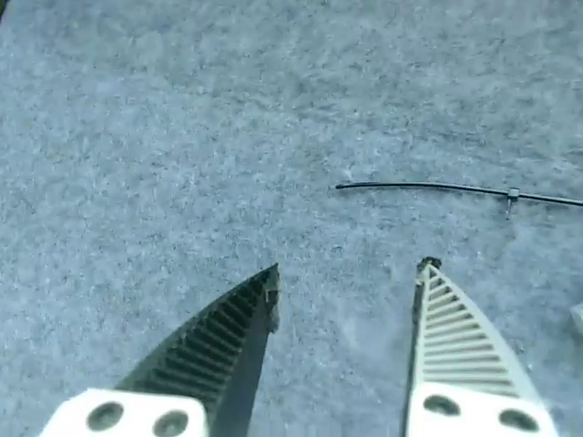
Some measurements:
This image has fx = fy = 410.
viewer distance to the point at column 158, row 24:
26 cm.
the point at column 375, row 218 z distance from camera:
19 cm.
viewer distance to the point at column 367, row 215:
19 cm.
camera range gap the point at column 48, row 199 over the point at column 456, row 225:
9 cm.
